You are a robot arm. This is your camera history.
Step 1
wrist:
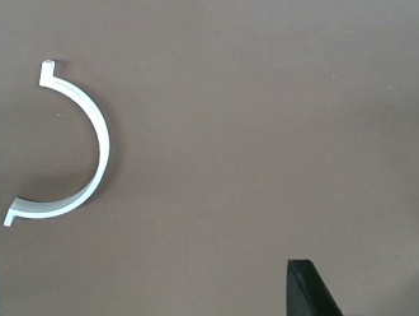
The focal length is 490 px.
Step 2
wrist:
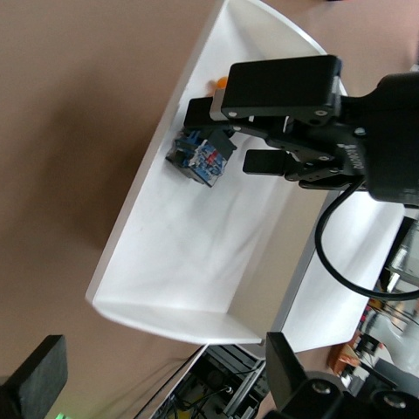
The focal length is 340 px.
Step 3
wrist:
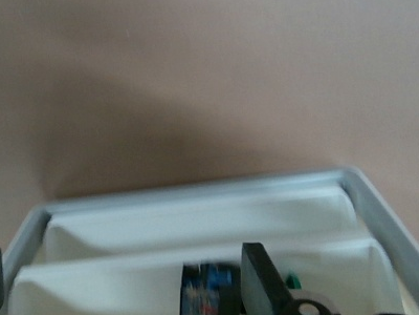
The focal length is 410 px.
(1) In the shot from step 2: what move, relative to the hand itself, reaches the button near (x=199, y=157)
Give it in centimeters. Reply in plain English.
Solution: It's 1.8 centimeters right, 9.8 centimeters up and 12.7 centimeters forward.
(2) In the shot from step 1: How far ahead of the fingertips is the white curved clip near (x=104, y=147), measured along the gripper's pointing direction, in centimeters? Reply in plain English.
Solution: About 37.2 centimeters.
